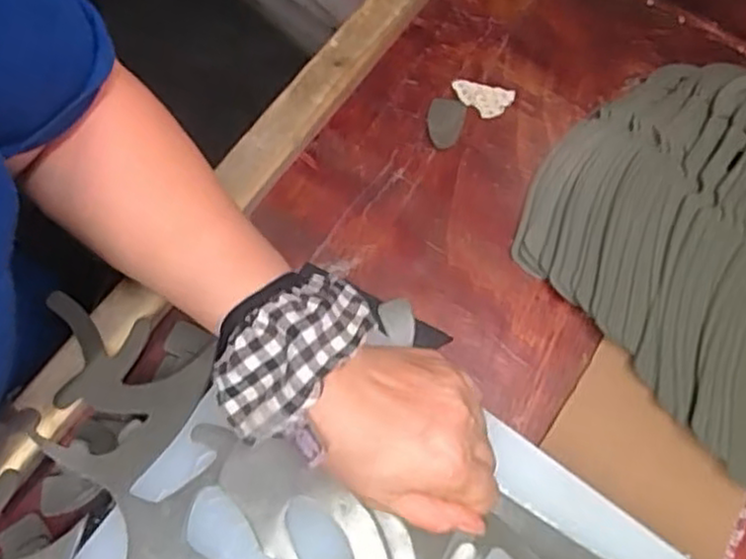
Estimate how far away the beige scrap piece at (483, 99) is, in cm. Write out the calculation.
Opposite edges: (450, 87), (515, 100)
Actual span ≈ 4.9 cm
Span in pixels = √((515 - 450)² + (100 - 87)²) = 66 px
Focal length ≈ 710 px
Depth = focal length × actual span / span in pixels = 710 × 4.9 / 66 = 52.7 cm
